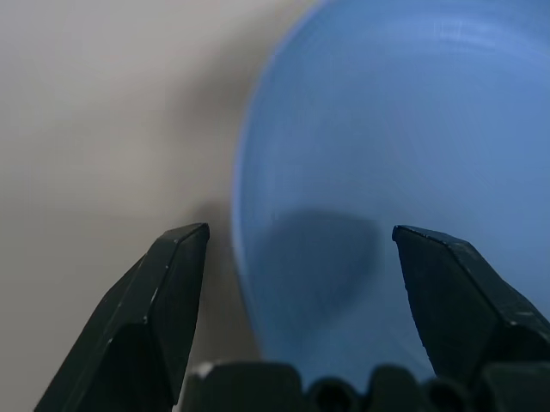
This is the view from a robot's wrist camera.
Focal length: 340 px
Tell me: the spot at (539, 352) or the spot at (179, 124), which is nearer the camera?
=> The spot at (539, 352)
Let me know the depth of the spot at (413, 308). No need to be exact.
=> About 4 in
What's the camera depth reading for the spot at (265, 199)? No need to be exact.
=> About 4 in
